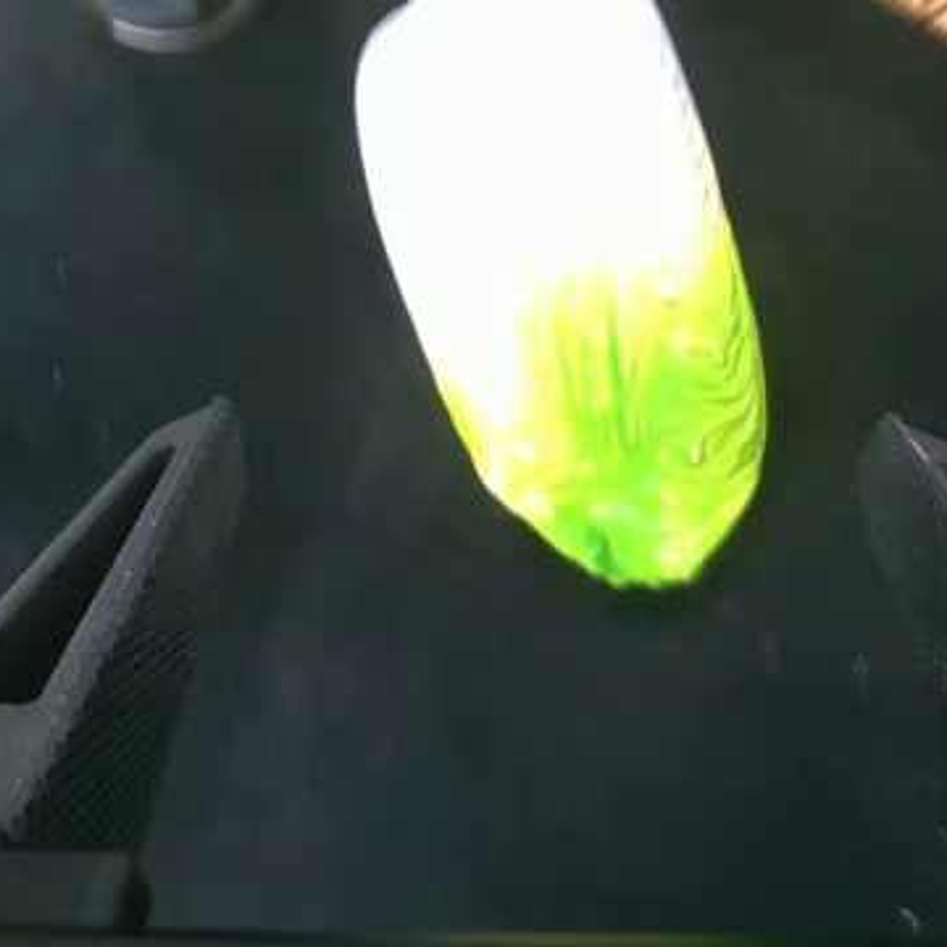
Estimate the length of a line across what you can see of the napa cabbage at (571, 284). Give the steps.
Actual size ≈ 8.0 cm
Opposite edges: (416, 329), (733, 239)
Apparent size = sqrt((733 - 416)^2 + (329 - 239)^2) = 330 px
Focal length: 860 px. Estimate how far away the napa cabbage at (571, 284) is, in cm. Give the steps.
Depth = focal length * actual size / apparent size = 860 * 8.0 / 330 = 20.8 cm
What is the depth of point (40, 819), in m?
0.07
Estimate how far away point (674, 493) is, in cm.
21.6
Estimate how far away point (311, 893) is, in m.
0.29
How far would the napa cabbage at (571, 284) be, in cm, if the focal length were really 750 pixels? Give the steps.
Depth = focal length * actual size / apparent size = 750 * 8.0 / 330 = 18.2 cm
